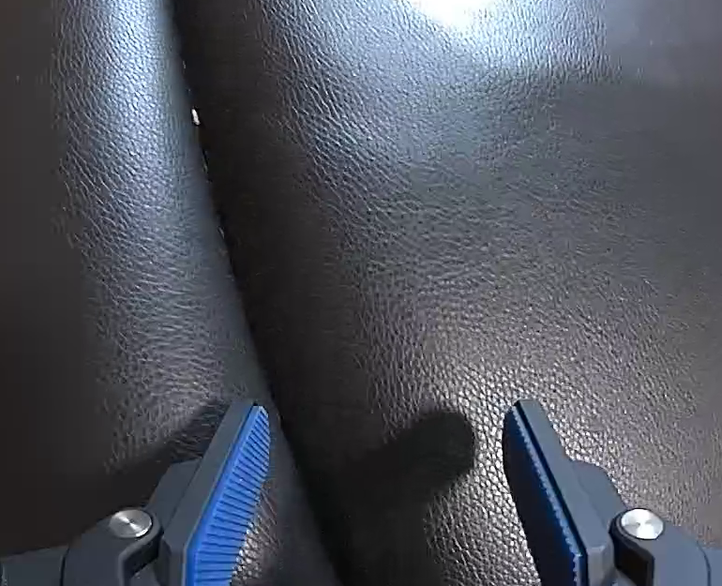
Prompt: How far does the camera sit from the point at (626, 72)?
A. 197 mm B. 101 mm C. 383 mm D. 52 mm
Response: A

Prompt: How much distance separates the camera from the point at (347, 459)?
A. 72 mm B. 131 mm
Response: B

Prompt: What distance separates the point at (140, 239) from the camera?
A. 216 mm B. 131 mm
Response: B

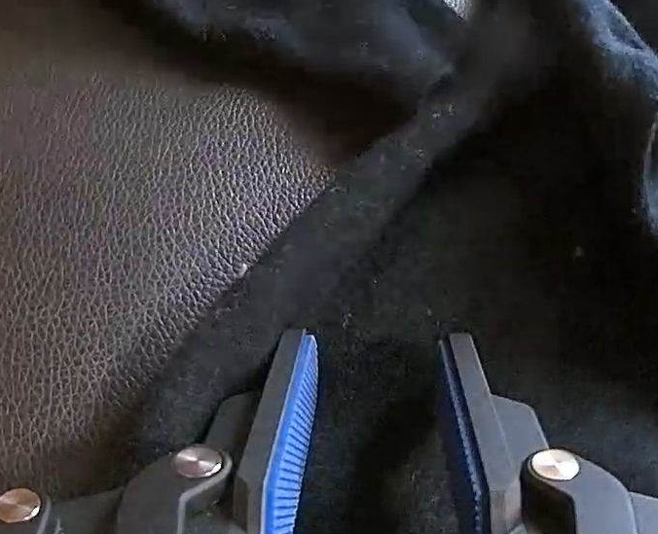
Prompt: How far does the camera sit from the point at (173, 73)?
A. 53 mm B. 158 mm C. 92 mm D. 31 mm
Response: B

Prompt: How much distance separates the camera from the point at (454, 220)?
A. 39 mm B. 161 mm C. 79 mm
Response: B

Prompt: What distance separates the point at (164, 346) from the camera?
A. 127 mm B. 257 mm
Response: A

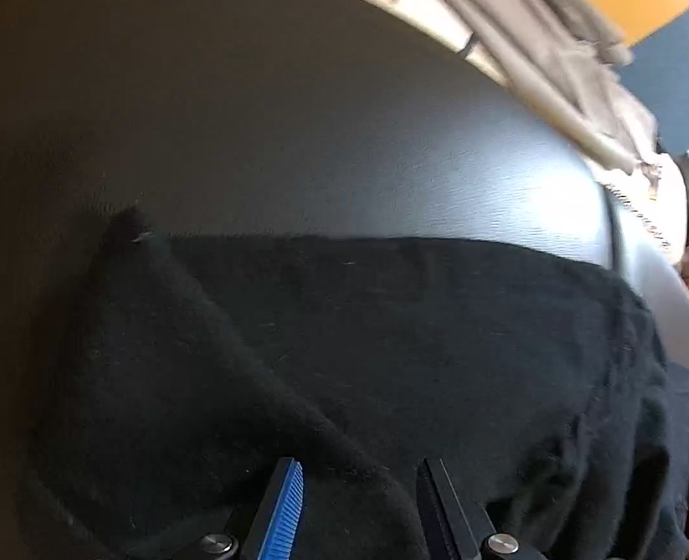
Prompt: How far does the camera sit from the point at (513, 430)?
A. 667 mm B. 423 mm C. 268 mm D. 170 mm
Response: D

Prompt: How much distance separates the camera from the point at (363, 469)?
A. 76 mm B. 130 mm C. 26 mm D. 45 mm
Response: B

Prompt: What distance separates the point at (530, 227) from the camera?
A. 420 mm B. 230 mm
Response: B

